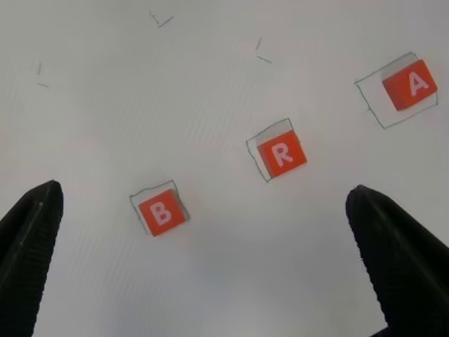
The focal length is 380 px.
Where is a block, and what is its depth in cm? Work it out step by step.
Pixel: (409, 86)
Opposite edges: (401, 69), (418, 101)
Size in pixels = sqrt((418 - 401)^2 + (101 - 69)^2) = 36 px
Actual size ≈ 3.0 cm
Distance = focal length * actual size / size in pixels = 380 * 3.0 / 36 = 31.7 cm
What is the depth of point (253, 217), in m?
0.325
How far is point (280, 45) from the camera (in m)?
0.317
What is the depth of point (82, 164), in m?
0.319
